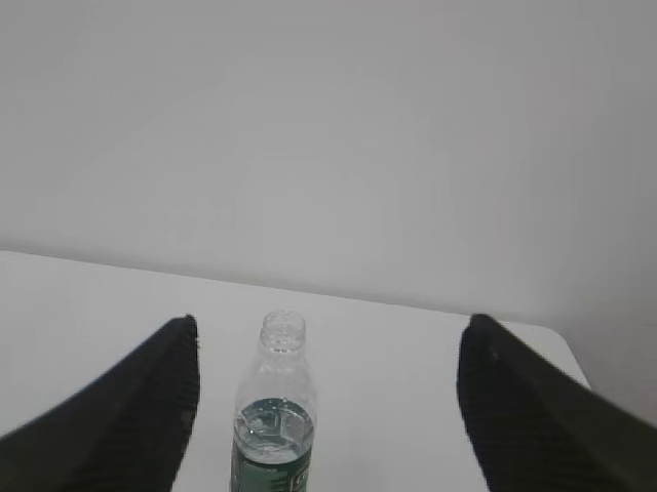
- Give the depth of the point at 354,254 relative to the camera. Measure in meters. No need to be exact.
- 0.65 meters.
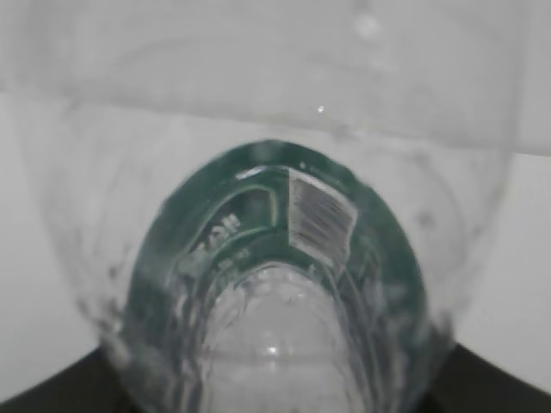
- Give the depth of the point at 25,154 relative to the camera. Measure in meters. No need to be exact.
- 0.33 meters.
